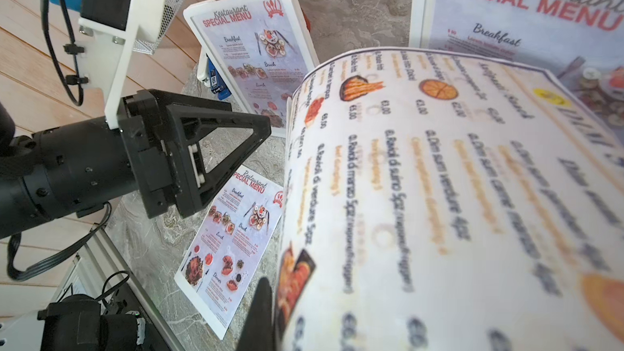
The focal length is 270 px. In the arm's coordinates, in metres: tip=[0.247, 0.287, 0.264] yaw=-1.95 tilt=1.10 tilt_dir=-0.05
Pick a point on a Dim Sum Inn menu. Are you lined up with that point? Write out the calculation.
Dim Sum Inn menu: pixel (449, 192)
Where the gripper would land, going straight down: (410, 307)
Gap right in the picture ≈ 0.060 m
Gap up in the picture ≈ 0.023 m
Picture right, in the arm's axes = (cos(yaw), sin(yaw)) = (cos(-1.95), sin(-1.95)) = (-0.370, -0.929)
Picture up, in the arm's axes = (-sin(yaw), cos(yaw)) = (0.929, -0.370)
Move = gap right × picture right + gap up × picture up = 0.060 × (-0.370, -0.929) + 0.023 × (0.929, -0.370) = (-0.001, -0.064) m
Goal = tip + move = (0.247, 0.287) + (-0.001, -0.064) = (0.246, 0.223) m
Length of the move = √((-0.001)² + (-0.064)²) = 0.064 m
Lined up (within 0.02 m)? 0.064 ≥ 0.02, so no
